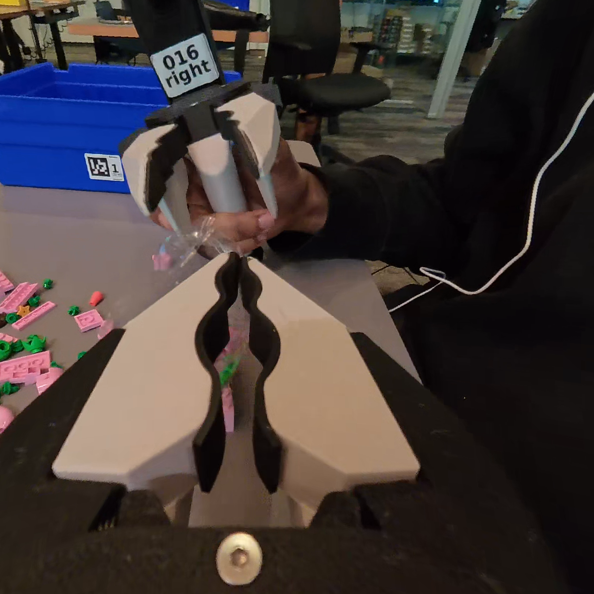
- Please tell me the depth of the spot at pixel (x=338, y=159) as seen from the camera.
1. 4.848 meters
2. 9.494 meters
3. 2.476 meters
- 3. 2.476 meters
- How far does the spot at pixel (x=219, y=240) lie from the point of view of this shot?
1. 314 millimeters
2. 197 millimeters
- 2. 197 millimeters
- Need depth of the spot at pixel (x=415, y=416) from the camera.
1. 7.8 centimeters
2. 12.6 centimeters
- 1. 7.8 centimeters
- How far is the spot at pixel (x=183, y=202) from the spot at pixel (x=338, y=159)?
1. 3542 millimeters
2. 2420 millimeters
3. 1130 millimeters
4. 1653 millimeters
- 2. 2420 millimeters
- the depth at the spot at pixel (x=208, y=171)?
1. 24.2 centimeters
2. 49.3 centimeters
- 1. 24.2 centimeters
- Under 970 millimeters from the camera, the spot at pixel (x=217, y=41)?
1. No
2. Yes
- 1. No
